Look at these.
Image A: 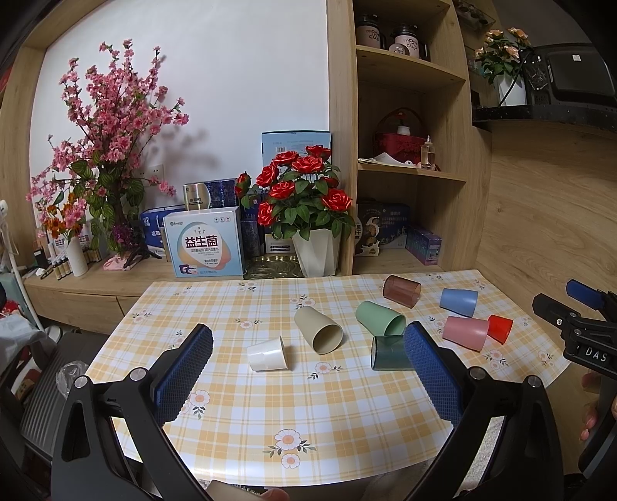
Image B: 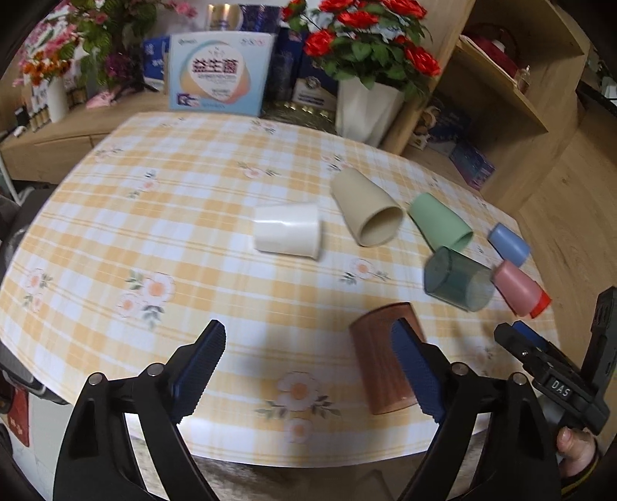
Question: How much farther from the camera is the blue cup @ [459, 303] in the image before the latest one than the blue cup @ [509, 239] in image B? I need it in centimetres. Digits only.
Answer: 14.2

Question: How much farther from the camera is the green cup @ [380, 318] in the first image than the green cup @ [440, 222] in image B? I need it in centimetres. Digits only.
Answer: 15.0

